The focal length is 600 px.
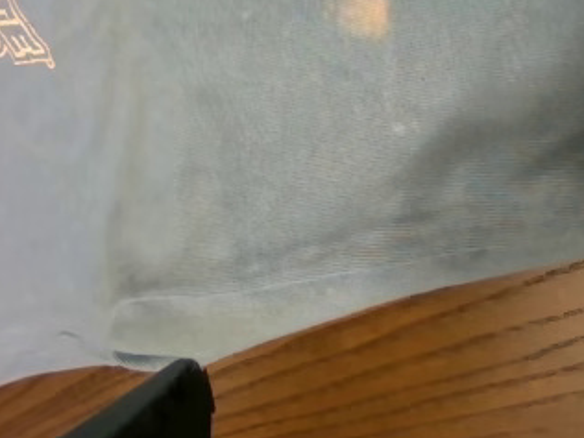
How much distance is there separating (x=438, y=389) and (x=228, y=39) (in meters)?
0.13

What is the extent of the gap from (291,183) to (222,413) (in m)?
0.12

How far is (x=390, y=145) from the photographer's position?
0.521 feet

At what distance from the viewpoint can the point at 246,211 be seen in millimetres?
192

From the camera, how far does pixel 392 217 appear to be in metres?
0.17

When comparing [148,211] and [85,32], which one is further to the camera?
[148,211]

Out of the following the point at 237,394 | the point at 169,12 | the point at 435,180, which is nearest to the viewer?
the point at 435,180

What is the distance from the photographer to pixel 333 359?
0.21 m

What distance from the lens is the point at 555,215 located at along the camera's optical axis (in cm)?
14.2

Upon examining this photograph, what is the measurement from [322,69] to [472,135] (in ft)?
0.14

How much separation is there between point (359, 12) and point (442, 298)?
0.09m

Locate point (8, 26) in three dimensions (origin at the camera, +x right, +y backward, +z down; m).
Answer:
(-0.092, -0.213, -0.064)

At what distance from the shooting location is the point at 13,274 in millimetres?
281

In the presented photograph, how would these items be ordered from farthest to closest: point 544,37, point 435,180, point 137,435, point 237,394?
point 237,394 → point 435,180 → point 544,37 → point 137,435

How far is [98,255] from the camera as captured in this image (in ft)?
0.80

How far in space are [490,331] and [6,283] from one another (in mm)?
214

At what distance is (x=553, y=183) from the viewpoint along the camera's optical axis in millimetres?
139

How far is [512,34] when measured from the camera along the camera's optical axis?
5.09 inches

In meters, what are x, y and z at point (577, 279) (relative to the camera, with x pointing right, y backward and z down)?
(0.076, -0.151, 0.017)

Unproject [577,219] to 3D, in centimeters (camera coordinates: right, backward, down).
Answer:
(7.1, -14.0, 0.0)

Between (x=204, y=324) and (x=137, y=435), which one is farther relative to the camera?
(x=204, y=324)

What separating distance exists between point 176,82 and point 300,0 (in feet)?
0.17

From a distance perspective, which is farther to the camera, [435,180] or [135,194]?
[135,194]
